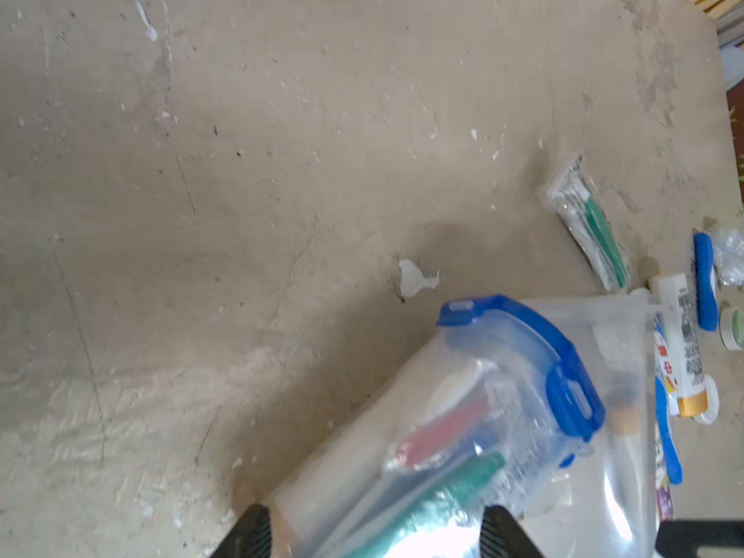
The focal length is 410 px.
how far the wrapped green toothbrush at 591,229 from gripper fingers About 0.281 m
